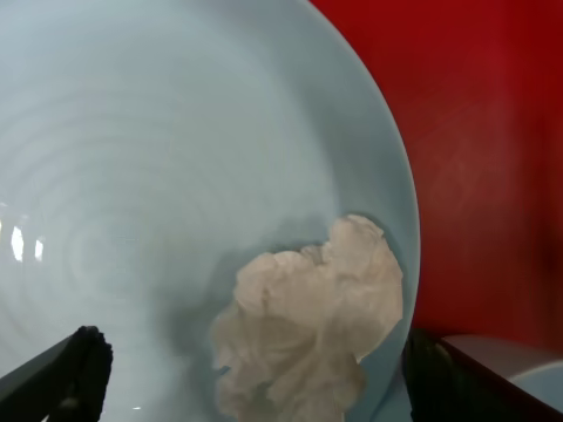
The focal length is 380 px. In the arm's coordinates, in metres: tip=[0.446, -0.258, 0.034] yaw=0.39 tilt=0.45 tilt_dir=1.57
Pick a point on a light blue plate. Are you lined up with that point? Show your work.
Light blue plate: pixel (133, 141)
Where the gripper would land: (235, 305)
Gap right in the picture ≈ -0.033 m
Gap up in the picture ≈ 0.055 m
Picture right, in the arm's axes = (cos(yaw), sin(yaw)) = (cos(0.39), sin(0.39)) = (0.925, 0.380)
Picture up, in the arm's axes = (-sin(yaw), cos(yaw)) = (-0.380, 0.925)
Move = gap right · picture right + gap up · picture up = -0.033 · (0.925, 0.380) + 0.055 · (-0.380, 0.925) = (-0.051, 0.038) m
Target = tip + move = (0.446, -0.258) + (-0.051, 0.038) = (0.395, -0.220) m
Length of the move = √((-0.051)² + 0.038²) = 0.064 m
Lined up (within 0.02 m)? 0.064 ≥ 0.02, so no
